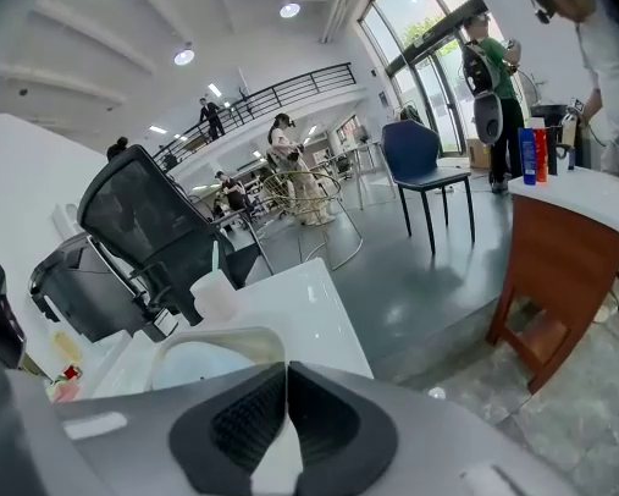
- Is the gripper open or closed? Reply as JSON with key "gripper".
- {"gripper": "closed"}
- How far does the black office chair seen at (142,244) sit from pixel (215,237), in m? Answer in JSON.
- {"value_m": 0.32}
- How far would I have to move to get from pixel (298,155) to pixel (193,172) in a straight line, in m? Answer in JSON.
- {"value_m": 4.55}
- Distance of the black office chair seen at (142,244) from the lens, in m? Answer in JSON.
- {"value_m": 0.55}
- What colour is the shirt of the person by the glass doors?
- Green
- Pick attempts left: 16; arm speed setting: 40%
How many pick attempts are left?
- 16 attempts
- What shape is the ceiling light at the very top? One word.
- Round
